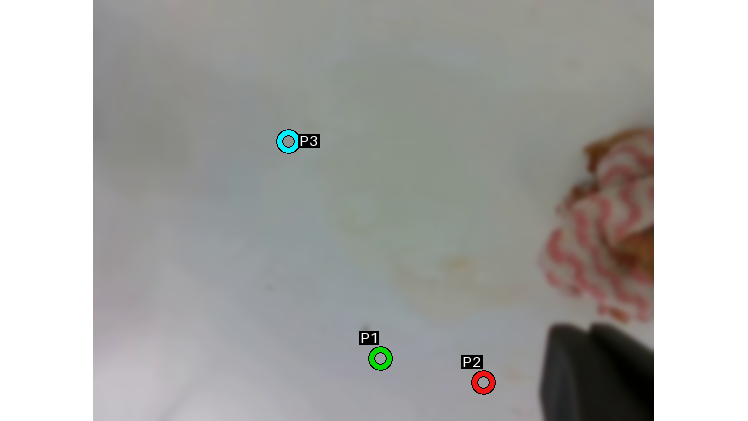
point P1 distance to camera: 38.8 cm
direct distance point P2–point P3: 22.6 cm
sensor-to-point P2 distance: 37.2 cm
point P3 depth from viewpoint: 40.8 cm
